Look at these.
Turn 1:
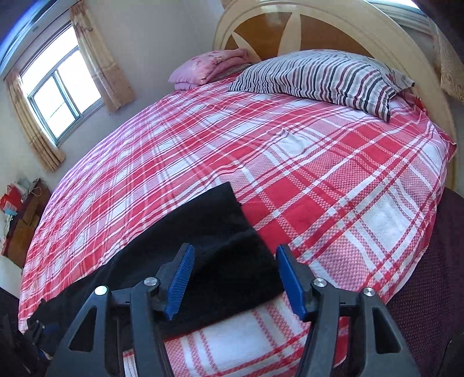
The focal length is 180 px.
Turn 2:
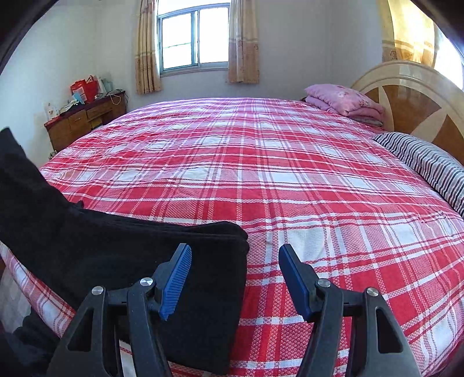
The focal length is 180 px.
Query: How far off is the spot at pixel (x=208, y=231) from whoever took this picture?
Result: 19.0 centimeters
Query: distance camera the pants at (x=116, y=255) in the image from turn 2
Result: 17.3 centimeters
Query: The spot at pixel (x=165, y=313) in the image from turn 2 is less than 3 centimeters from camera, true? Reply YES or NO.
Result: NO
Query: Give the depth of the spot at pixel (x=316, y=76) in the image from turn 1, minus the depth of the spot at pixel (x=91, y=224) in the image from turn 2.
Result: 13.8 centimeters
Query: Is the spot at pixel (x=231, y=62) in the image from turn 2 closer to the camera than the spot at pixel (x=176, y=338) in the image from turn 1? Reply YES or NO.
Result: NO
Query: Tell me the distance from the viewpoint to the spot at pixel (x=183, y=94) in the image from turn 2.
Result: 200.9 centimeters
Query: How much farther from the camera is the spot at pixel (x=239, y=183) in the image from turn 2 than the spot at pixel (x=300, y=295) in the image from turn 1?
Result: 23.5 centimeters
